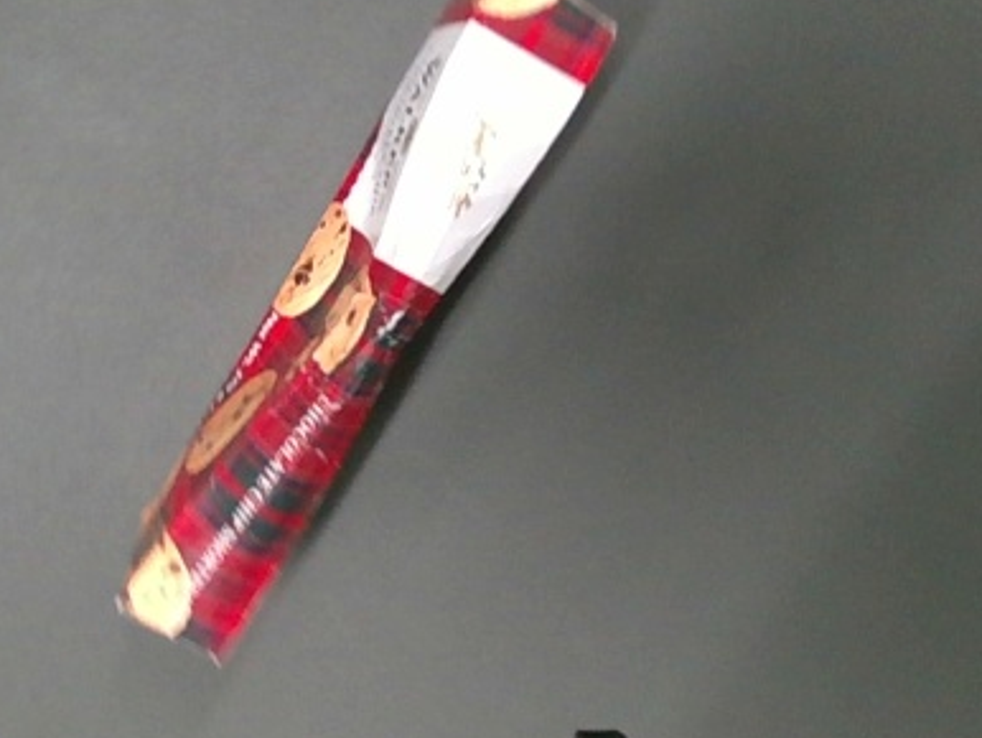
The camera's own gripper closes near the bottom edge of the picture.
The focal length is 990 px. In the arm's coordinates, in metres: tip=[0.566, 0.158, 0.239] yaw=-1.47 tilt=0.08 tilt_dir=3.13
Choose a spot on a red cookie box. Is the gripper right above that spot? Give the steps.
Red cookie box: at (357, 316)
Spot straight below the gripper: (312, 474)
Error right in the picture ≈ 0.014 m
Error up in the picture ≈ 0.047 m
Picture right, in the arm's axes = (cos(yaw), sin(yaw)) = (cos(-1.47), sin(-1.47)) = (0.101, -0.995)
Picture up, in the arm's axes = (-sin(yaw), cos(yaw)) = (0.995, 0.101)
Move = error right × picture right + error up × picture up = 0.014 × (0.101, -0.995) + 0.047 × (0.995, 0.101) = (0.048, -0.009) m
Goal = tip + move = (0.566, 0.158) + (0.048, -0.009) = (0.614, 0.149) m
Distance to move = √(0.048² + (-0.009)²) = 0.049 m
Lined up (within 0.02 m)? 0.049 ≥ 0.02, so no
